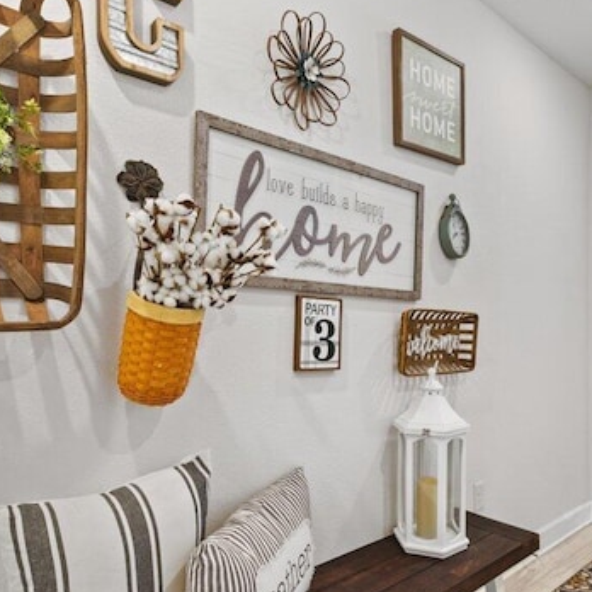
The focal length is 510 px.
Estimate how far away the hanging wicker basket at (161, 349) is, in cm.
111.6
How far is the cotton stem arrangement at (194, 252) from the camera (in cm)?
106.3
